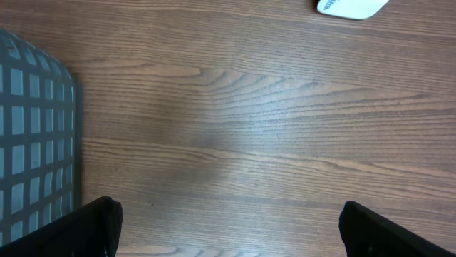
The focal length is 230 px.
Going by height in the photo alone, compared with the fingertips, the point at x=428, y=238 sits lower.
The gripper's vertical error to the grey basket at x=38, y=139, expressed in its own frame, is 0.041 meters down.
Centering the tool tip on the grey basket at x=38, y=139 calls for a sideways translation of 0.196 meters to the left.
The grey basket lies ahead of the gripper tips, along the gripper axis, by 0.136 meters.
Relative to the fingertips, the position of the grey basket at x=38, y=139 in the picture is higher.
